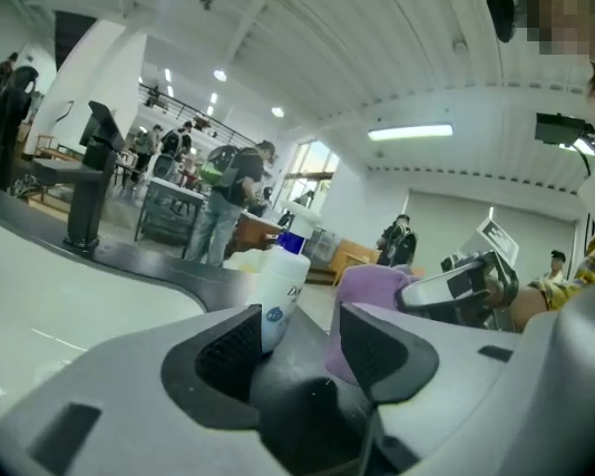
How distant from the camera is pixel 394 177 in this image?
353.9 centimetres

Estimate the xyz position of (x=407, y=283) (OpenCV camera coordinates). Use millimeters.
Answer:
(111, 49, 153)

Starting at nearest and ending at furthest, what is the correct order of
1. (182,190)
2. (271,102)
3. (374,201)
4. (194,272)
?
(194,272), (182,190), (271,102), (374,201)

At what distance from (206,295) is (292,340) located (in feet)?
0.499

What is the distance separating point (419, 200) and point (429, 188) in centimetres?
33.7

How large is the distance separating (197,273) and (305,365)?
0.251 m

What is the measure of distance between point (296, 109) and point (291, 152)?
3523 millimetres

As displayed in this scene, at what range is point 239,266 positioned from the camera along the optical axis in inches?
69.23

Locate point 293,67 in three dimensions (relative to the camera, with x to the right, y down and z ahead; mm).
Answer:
(-65, -2385, 1693)

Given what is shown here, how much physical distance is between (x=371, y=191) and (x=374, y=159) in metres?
0.809

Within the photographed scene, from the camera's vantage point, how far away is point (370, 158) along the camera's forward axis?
352.1 centimetres

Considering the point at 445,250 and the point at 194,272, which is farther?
the point at 445,250

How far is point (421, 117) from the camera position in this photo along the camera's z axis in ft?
5.477

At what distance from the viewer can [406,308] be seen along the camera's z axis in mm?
142

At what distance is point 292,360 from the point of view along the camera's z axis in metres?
0.189

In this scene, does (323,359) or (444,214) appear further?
(444,214)

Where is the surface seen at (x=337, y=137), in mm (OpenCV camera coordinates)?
(839, -2111, 3141)

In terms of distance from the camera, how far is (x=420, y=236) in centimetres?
304.5

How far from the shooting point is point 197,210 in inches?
81.00

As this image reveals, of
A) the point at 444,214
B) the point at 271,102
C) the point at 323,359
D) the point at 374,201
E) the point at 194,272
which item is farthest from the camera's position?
the point at 374,201

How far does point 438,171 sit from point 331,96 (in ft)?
8.466

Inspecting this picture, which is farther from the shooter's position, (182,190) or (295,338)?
(182,190)

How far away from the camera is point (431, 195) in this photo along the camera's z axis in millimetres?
2962
